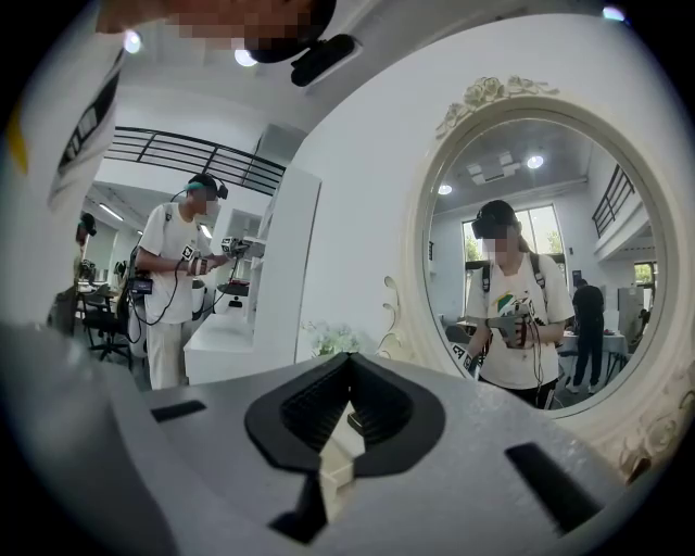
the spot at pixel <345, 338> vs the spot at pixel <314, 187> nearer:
spot at pixel <345, 338>
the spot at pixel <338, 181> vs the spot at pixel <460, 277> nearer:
spot at pixel <460, 277>
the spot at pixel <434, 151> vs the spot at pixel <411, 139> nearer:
spot at pixel <434, 151>
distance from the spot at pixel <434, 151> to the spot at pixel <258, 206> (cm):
374.1
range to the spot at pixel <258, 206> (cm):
312.0
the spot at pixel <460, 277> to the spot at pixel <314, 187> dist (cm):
106.3
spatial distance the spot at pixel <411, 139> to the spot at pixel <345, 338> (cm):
61.1
